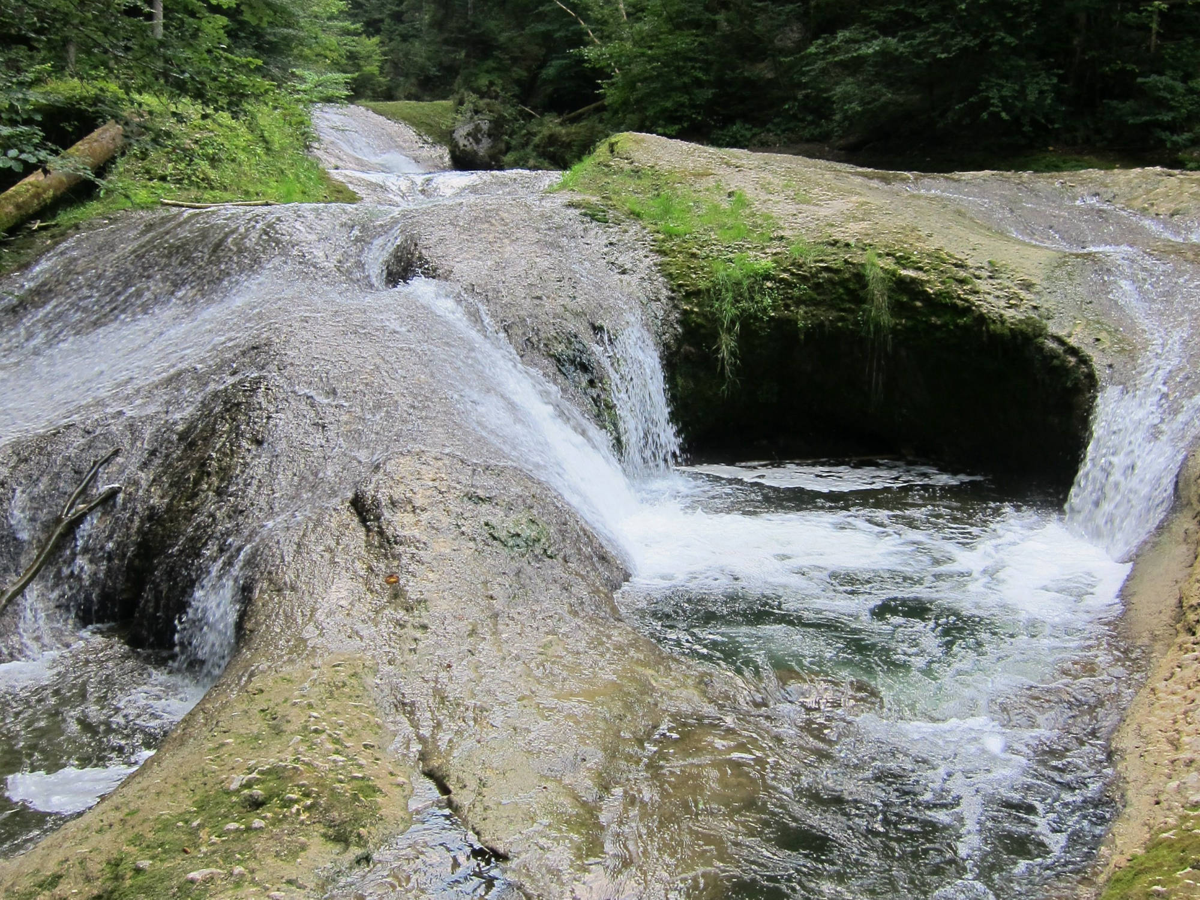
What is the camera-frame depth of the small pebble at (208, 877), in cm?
262.5
